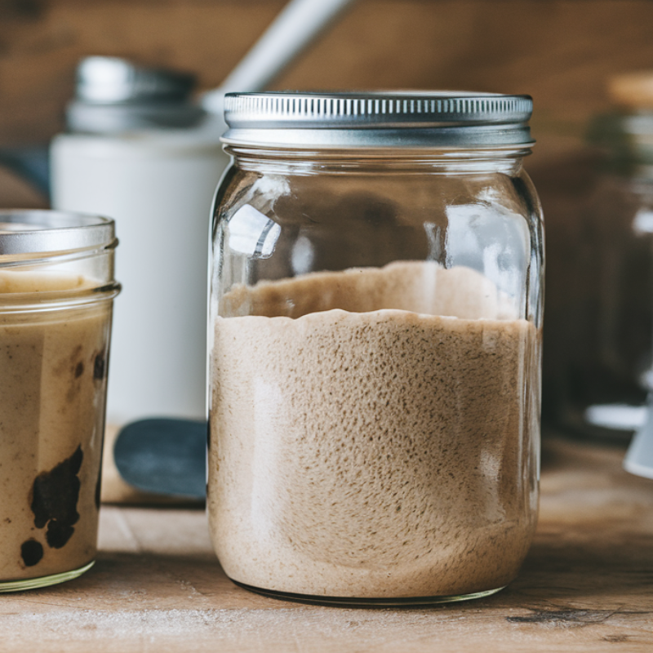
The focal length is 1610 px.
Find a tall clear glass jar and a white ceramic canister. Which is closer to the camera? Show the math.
Tall clear glass jar: pixel (375, 347), depth ≈ 45.0 cm
White ceramic canister: pixel (154, 224), depth ≈ 58.5 cm
Depths: 45.0 < 58.5
Answer: tall clear glass jar
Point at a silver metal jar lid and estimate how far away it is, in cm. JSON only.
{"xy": [379, 121], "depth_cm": 44.3}
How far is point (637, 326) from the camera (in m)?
0.676
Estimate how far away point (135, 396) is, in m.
0.591
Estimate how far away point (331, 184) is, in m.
0.470
